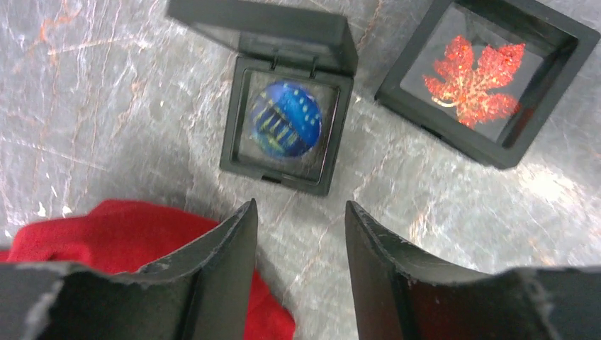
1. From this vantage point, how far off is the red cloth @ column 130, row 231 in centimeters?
15.0 cm.
